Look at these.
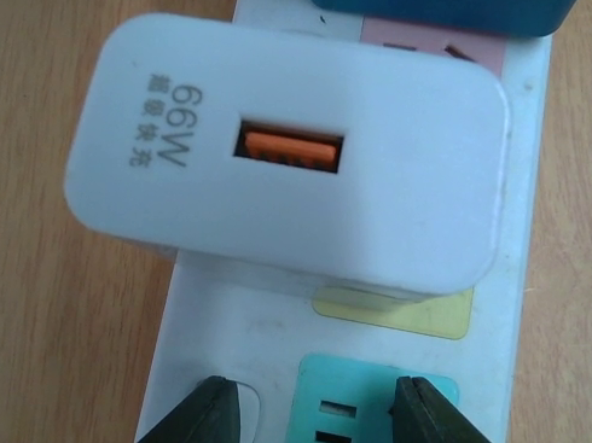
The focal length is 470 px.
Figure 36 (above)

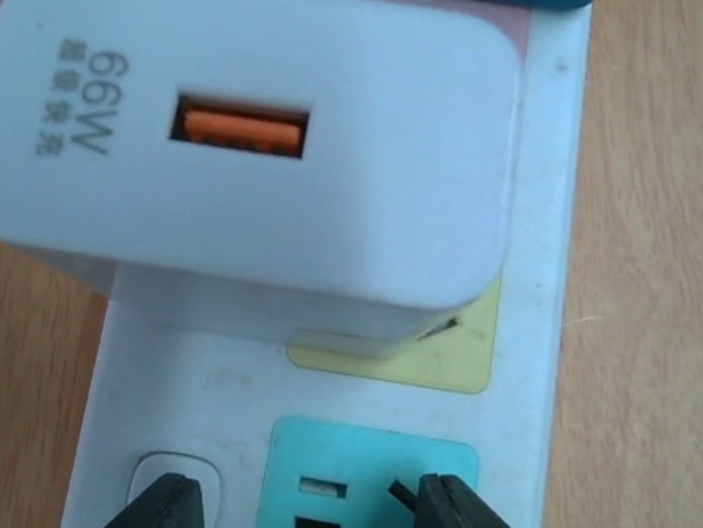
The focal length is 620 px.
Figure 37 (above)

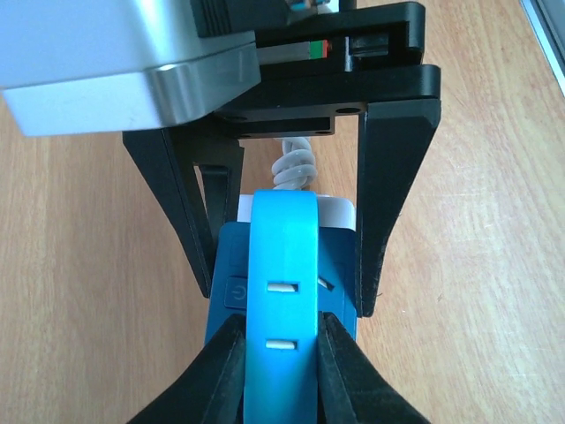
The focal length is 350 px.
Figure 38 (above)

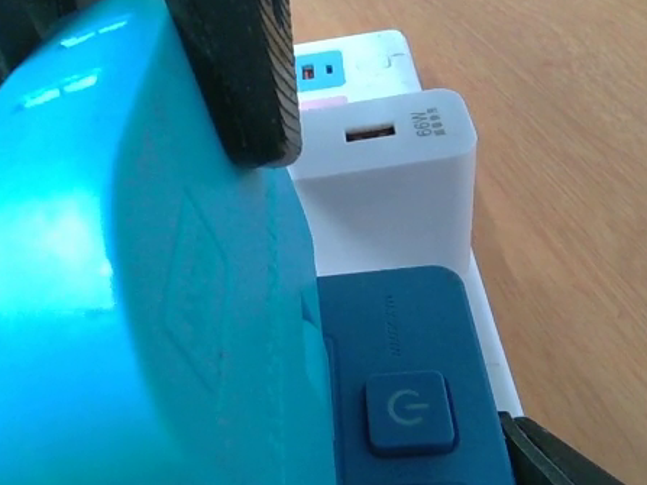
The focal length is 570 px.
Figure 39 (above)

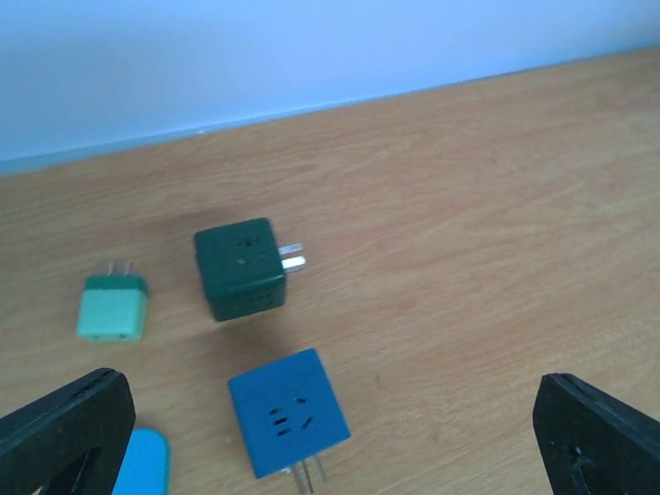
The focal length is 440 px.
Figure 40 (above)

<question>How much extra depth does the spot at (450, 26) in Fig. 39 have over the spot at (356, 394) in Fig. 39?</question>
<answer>roughly 0.26 m</answer>
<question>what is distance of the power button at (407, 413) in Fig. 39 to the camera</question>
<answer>roughly 0.08 m</answer>
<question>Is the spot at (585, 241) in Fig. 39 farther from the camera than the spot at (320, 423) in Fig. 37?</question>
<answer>yes</answer>
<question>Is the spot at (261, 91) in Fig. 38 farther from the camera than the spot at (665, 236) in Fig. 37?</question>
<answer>no</answer>
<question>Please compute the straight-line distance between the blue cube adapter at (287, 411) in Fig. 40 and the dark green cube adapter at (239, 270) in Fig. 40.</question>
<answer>roughly 0.10 m</answer>
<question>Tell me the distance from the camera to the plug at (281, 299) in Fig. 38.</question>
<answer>roughly 0.08 m</answer>
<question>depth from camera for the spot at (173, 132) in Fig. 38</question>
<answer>roughly 0.12 m</answer>
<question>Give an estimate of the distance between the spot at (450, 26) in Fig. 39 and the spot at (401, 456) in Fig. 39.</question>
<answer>roughly 0.32 m</answer>
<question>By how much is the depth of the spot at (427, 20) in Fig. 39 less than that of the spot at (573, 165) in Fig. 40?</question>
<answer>0.10 m</answer>
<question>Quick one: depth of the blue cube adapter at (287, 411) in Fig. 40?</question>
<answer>roughly 0.26 m</answer>
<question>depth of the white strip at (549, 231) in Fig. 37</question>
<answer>roughly 0.11 m</answer>
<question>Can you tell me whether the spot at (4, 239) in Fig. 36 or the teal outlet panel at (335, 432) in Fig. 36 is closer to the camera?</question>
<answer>the teal outlet panel at (335, 432) in Fig. 36</answer>
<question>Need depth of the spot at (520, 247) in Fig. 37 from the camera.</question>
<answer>roughly 0.11 m</answer>
